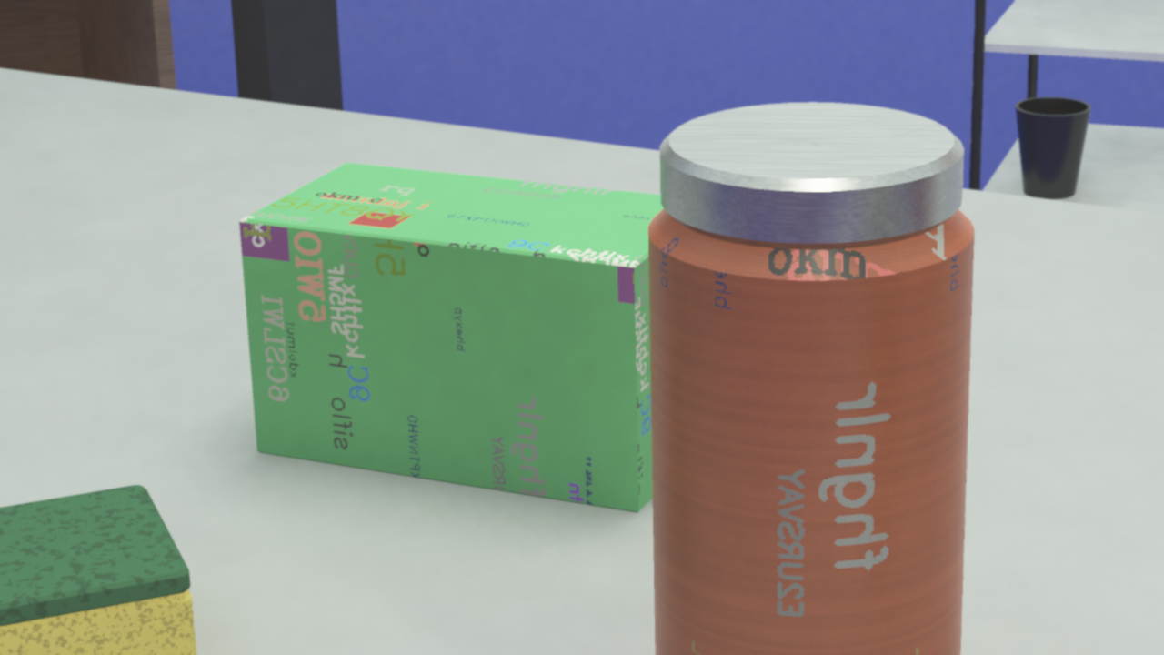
The Euclidean distance from the box near (456, 331) to the point at (972, 388) measures 185 mm.
The box near (456, 331) is at a depth of 700 mm.
The straight-line distance between the jar near (809, 383) and the point at (92, 354) is 405 mm.
Comparing the point at (92, 354) with the jar near (809, 383), the object at greater depth is the point at (92, 354).
Out of the point at (667, 408) and the point at (343, 279), the one further from the camera is the point at (343, 279).
